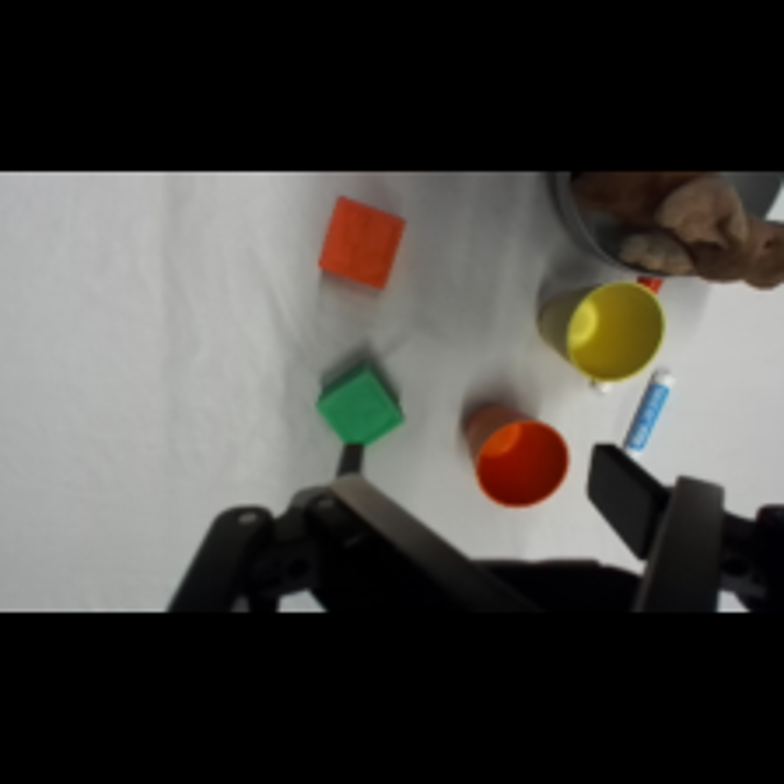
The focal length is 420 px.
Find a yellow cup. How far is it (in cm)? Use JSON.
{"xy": [610, 330], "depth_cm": 39.5}
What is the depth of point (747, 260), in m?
0.303
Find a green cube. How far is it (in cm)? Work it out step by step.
Pixel: (358, 404)
Edges: (329, 426), (390, 385)
Apparent size = √((390 - 329)² + (426 - 385)²) = 73 px
Physical size ≈ 6.4 cm
Depth = focal length × physical size / apparent size = 420 × 6.4 / 73 = 36.8 cm
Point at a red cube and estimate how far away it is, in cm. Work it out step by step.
Pixel: (362, 243)
Edges: (349, 279), (372, 209)
Apparent size = √((372 - 349)² + (279 - 209)²) = 74 px
Physical size ≈ 5.6 cm
Depth = focal length × physical size / apparent size = 420 × 5.6 / 74 = 31.8 cm
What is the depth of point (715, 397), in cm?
44.7
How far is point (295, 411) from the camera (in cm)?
41.4
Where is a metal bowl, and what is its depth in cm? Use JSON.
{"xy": [575, 225], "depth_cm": 34.6}
